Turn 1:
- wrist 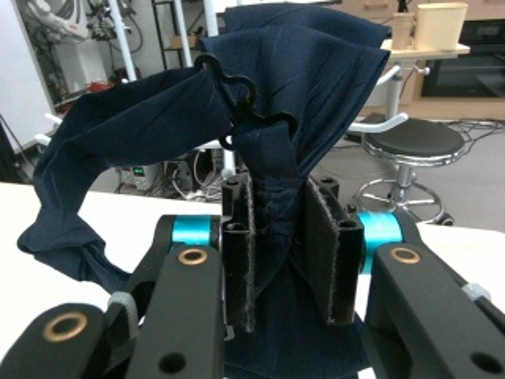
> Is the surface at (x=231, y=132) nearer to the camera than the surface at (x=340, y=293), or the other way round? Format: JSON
{"answer": "surface at (x=340, y=293)"}
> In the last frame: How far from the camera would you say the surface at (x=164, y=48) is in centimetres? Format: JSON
{"answer_cm": 316.7}
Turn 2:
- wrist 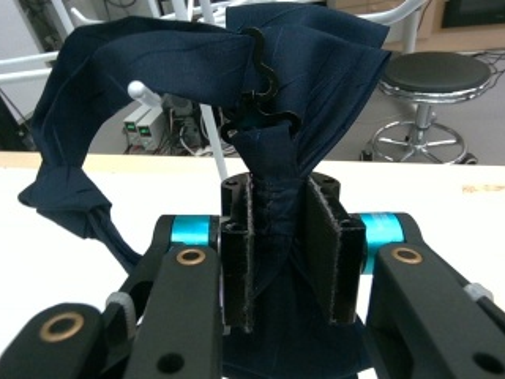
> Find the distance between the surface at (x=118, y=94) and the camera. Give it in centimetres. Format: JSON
{"answer_cm": 9.4}
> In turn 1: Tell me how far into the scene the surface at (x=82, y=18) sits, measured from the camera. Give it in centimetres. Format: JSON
{"answer_cm": 260.4}
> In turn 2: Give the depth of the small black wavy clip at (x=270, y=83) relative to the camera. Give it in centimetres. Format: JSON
{"answer_cm": 9.4}
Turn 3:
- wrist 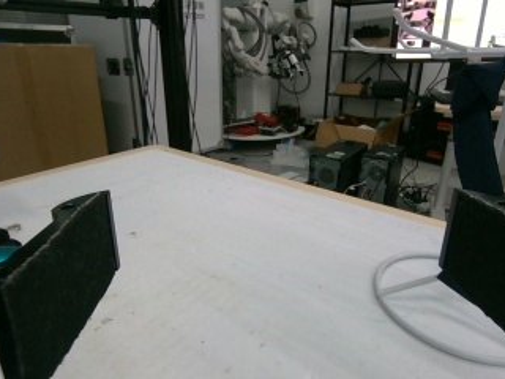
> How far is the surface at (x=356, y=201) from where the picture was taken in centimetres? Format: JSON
{"answer_cm": 49.6}
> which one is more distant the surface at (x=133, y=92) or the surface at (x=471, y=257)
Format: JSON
{"answer": "surface at (x=133, y=92)"}
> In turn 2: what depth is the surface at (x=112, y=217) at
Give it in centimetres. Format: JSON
{"answer_cm": 38.2}
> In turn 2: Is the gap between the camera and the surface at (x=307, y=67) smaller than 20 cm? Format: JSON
{"answer": true}
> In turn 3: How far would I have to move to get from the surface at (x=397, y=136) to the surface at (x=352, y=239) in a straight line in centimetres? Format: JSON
{"answer_cm": 254.3}
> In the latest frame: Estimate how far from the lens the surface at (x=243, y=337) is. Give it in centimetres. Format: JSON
{"answer_cm": 26.3}
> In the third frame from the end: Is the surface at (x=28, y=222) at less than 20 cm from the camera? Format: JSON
{"answer": false}
